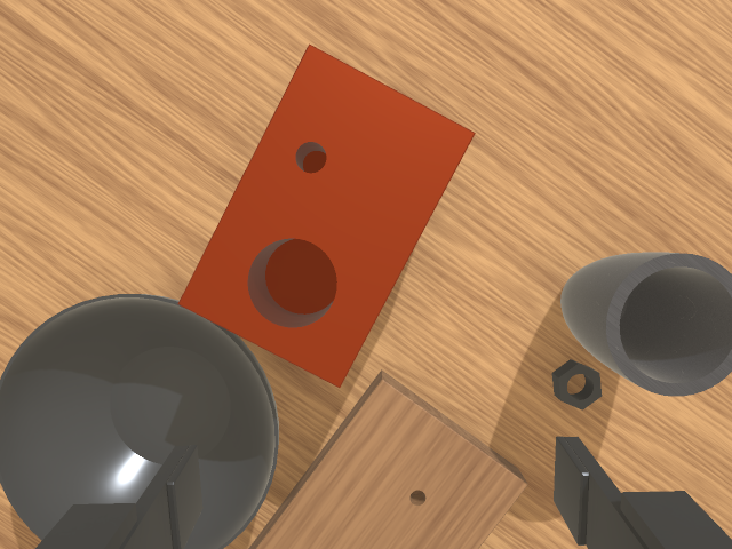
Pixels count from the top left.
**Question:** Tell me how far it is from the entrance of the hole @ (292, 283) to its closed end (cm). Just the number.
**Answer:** 3

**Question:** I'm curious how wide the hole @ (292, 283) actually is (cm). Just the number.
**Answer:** 3

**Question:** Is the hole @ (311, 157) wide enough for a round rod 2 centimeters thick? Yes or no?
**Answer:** No.

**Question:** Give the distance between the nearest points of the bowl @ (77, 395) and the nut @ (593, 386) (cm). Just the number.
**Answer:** 13

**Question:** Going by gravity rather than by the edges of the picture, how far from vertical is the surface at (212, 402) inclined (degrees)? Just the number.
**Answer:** 90

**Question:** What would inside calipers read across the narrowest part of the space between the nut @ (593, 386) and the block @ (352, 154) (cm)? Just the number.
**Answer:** 9

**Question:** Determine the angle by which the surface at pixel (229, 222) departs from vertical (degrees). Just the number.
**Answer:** 90

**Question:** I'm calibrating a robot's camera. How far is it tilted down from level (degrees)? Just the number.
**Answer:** 86

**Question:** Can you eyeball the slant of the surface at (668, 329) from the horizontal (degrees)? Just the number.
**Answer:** 84

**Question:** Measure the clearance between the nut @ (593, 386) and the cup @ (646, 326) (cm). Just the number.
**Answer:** 1

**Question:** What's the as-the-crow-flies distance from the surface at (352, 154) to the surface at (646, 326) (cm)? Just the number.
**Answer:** 15

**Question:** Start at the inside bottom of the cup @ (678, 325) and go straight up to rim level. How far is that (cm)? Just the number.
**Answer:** 7

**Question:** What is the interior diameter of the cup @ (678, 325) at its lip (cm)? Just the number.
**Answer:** 4

